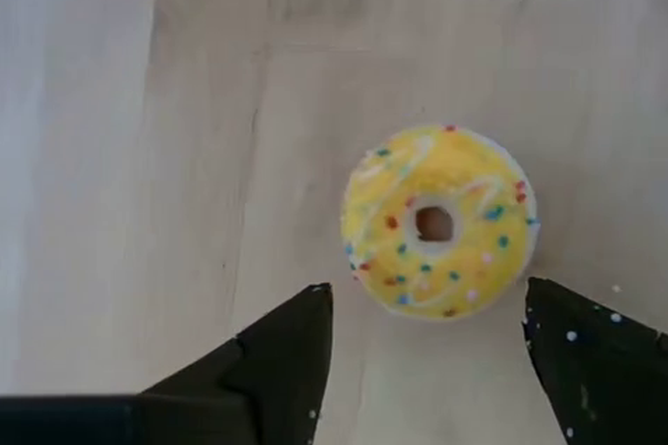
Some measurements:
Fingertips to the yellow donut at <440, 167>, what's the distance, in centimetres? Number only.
3.0
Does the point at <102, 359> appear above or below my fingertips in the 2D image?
below
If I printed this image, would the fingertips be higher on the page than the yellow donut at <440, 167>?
no
